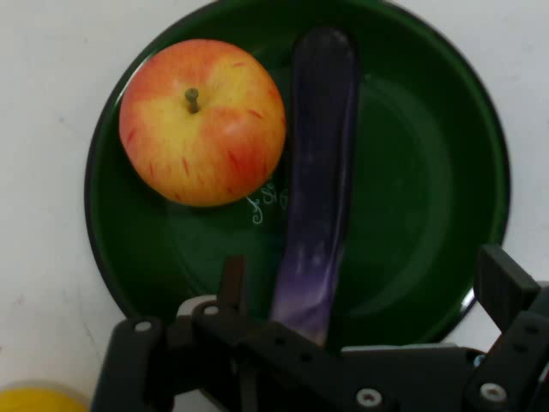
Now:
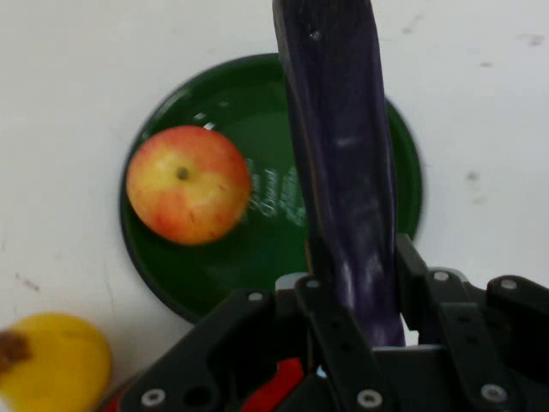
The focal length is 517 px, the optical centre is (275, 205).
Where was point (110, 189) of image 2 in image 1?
[73, 202]
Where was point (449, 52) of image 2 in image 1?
out of view
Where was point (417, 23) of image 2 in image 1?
out of view
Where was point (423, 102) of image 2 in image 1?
[476, 26]
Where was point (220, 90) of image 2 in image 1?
hidden
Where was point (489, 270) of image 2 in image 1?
out of view
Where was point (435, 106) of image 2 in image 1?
[494, 28]
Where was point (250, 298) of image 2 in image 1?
on the gripper
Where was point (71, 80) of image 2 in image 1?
[3, 64]
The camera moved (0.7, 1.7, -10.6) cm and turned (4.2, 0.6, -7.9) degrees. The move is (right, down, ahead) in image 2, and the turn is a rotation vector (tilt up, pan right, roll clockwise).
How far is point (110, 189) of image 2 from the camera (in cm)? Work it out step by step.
Match in image 1: (73, 202)
Lens distortion: small
With the camera's turn undone = (73, 202) rotated by (-4.2, -0.6, 7.9) degrees = (66, 212)
Parallax in x = 66 − 110 = -44 px
Pixels from centre = 66 − 275 = -209 px
Depth = (focal length × move right − pixels from centre × move ahead) ÷ parallax = (517 × 0.7 − (-209) × (-10.6)) ÷ (-44) = (361.9 − 2215.4) ÷ (-44) = -1853.5 ÷ (-44) = 42.1 cm
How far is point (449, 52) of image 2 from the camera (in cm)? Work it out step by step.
Match in image 1: out of view, so can't triangulate
Depth ≈ 43.1 cm
